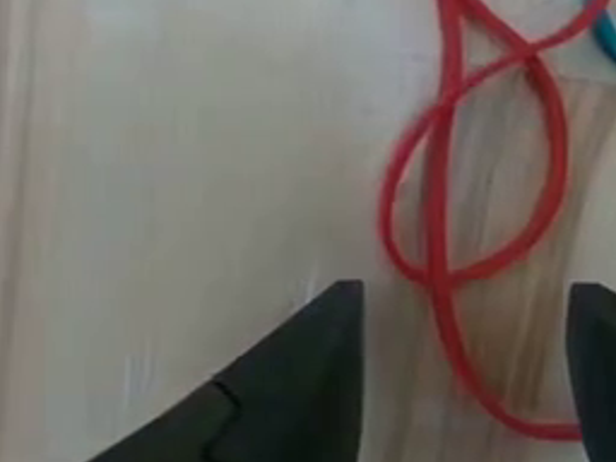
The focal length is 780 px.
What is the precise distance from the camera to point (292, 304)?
10.7 centimetres

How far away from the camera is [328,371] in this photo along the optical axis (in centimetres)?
7.9

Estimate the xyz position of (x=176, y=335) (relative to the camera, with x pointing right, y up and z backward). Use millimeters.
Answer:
(-17, -14, -107)

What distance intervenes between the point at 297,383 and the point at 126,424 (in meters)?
0.04

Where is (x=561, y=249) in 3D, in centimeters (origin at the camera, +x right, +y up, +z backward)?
(3.6, -0.3, -10.7)

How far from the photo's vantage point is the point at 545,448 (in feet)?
0.36

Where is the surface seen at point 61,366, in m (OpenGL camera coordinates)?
(-0.032, -0.017, -0.106)

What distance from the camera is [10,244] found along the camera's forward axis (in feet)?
0.34

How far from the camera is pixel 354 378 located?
94 millimetres

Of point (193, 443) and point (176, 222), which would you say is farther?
point (176, 222)

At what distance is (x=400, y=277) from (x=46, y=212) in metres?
0.05

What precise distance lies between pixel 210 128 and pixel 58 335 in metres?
0.03

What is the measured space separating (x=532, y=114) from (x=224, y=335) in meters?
0.05

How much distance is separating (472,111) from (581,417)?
0.138 feet

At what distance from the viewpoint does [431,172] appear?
0.344 ft

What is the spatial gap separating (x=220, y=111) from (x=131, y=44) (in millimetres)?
14

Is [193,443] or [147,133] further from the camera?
[147,133]

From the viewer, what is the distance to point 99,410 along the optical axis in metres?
0.11

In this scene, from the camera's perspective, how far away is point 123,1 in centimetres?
10.0

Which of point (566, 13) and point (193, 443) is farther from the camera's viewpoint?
point (566, 13)

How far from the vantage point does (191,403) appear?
0.07 meters
